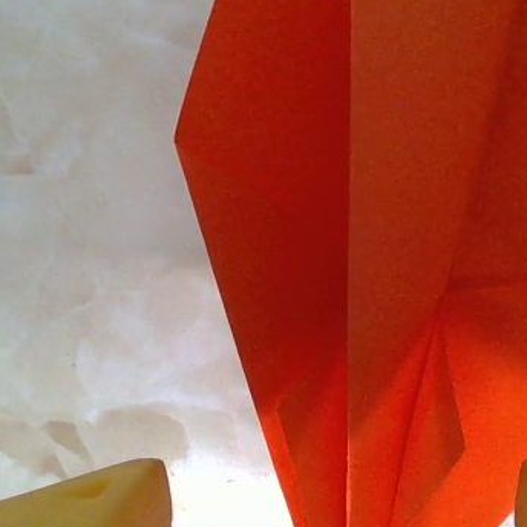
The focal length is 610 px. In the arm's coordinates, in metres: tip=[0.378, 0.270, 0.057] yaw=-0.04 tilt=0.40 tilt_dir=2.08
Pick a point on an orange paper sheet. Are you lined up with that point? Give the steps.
Orange paper sheet: at (451, 141)
Spot straight below the gripper: (358, 457)
Error right in the image ≈ 0.015 m
Error up in the image ≈ 0.055 m
Image right, in the arm's axes = (cos(yaw), sin(yaw)) = (cos(-0.04), sin(-0.04)) = (0.999, -0.040)
Image up, in the arm's axes = (-sin(yaw), cos(yaw)) = (0.040, 0.999)
Move = error right · image right + error up · image up = 0.015 · (0.999, -0.040) + 0.055 · (0.040, 0.999) = (0.017, 0.054) m
Target = tip + move = (0.378, 0.270) + (0.017, 0.054) = (0.395, 0.324) m
Distance to move = √(0.017² + 0.054²) = 0.057 m
Lined up (within 0.02 m)? 0.057 ≥ 0.02, so no
